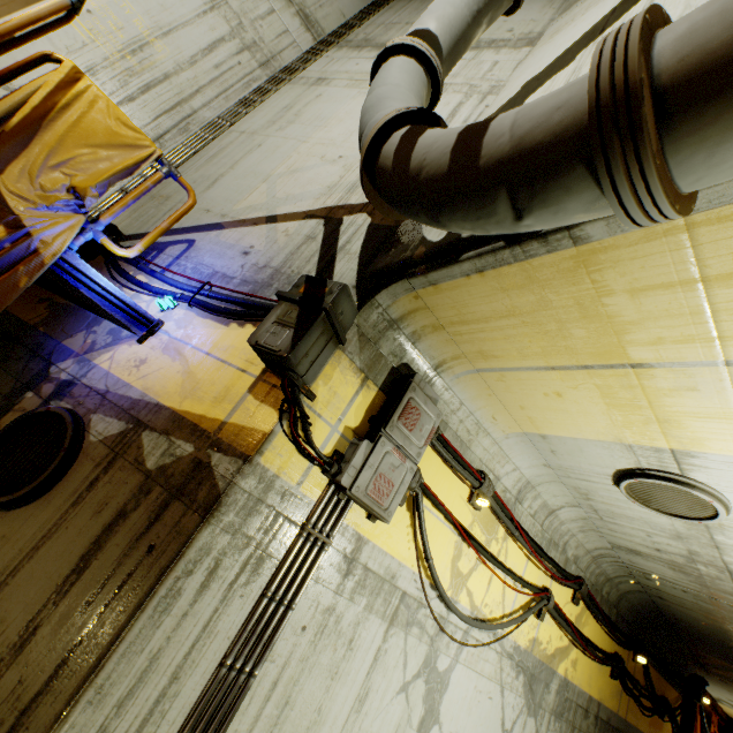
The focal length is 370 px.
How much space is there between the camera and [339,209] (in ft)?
13.5

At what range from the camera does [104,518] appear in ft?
8.38

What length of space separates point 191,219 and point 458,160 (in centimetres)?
392

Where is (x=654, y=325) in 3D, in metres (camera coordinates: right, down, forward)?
(1.73, -0.25, 2.23)

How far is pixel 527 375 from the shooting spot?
322cm

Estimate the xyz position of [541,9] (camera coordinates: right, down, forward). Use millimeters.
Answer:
(3018, -6173, 6394)

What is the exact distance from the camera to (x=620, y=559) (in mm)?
5537

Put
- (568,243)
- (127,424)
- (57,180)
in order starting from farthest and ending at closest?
(57,180), (127,424), (568,243)

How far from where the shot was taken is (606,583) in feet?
19.9

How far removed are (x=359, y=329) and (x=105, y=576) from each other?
8.10 feet

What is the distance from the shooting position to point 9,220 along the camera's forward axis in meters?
2.88

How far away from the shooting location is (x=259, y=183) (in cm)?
471

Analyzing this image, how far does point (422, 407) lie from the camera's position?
11.1ft

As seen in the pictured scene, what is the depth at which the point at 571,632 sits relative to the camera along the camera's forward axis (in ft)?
17.1

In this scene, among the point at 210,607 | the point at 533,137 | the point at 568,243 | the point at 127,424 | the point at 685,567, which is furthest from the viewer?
the point at 685,567

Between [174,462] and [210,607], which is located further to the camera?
[174,462]

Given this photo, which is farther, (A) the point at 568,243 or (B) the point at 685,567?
(B) the point at 685,567

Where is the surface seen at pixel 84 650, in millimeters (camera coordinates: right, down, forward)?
(-1631, 1643, 2127)

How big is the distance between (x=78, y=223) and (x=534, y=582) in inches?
253

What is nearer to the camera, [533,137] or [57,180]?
[533,137]

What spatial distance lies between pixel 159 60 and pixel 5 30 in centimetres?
324

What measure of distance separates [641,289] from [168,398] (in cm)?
340

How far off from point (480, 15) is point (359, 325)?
2988 mm
